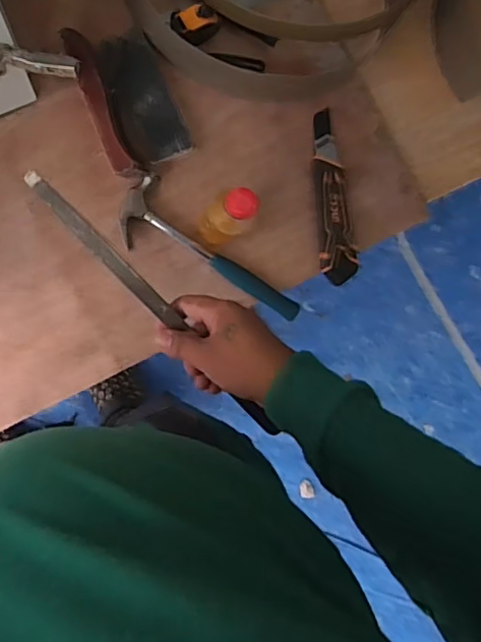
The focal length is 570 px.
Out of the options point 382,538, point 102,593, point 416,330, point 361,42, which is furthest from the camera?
point 416,330

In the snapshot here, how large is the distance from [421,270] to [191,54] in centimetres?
93.7

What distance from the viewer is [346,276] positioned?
28.67 inches

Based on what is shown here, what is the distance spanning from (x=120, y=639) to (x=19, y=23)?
0.689 metres

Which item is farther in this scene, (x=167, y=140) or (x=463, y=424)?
(x=463, y=424)

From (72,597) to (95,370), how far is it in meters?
0.455

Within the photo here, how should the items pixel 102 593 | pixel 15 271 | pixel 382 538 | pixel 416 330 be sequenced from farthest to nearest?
pixel 416 330 > pixel 15 271 > pixel 382 538 > pixel 102 593

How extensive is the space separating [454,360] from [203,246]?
0.933 metres

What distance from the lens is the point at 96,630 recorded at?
228 mm

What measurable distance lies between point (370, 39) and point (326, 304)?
741 mm

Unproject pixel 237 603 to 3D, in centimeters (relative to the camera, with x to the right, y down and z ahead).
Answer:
(-0.3, 11.0, 24.8)

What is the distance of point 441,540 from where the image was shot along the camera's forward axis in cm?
39.7

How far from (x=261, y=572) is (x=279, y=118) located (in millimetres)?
583

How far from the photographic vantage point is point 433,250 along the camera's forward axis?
1.445m

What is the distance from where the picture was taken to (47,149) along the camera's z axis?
0.676m

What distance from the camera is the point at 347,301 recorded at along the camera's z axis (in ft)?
4.626

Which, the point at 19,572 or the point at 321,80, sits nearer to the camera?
the point at 19,572

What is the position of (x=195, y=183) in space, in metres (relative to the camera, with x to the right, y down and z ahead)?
(-0.058, -0.179, 0.708)

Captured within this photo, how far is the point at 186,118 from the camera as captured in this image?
2.272 ft

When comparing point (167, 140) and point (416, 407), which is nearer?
point (167, 140)

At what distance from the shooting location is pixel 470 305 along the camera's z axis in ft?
4.797

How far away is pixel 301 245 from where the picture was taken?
73.5 cm

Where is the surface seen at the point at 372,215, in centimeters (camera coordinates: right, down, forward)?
(17.8, -15.1, 79.4)
